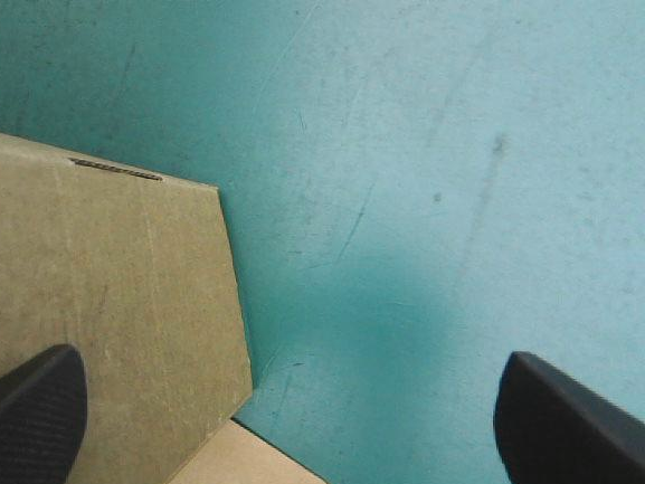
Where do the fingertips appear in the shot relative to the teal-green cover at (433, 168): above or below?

below

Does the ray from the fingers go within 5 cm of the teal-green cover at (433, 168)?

no

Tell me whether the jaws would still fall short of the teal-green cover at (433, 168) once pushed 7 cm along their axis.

yes

